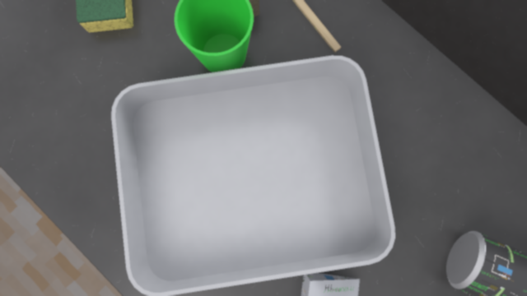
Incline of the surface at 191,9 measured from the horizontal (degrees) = 83
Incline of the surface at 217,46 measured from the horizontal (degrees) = 0
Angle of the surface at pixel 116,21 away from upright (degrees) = 2
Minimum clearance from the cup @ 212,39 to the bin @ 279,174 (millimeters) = 10
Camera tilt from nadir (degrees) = 8
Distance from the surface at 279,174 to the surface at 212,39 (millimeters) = 215
